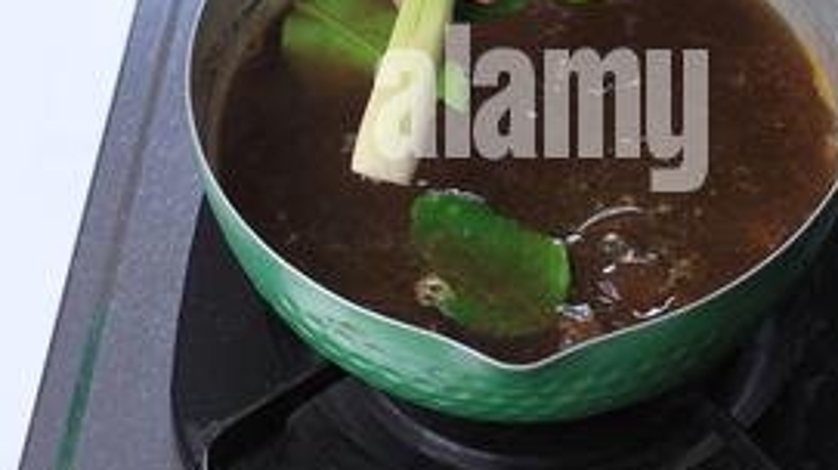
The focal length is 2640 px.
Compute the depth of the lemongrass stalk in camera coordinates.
Approximately 69.0 cm.

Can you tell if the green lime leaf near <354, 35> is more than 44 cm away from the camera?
Yep.

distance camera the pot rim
Approximately 64.2 cm.

